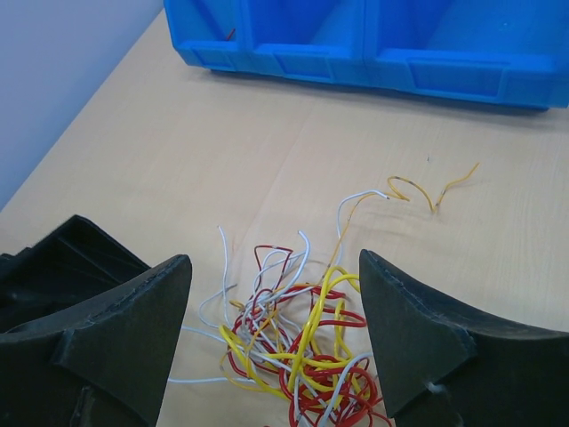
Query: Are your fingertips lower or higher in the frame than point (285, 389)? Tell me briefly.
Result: In the frame, the fingertips appear higher than point (285, 389).
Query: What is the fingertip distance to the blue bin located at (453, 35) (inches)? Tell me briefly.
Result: Estimated at 12.7in.
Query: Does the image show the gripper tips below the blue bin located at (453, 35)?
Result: Yes.
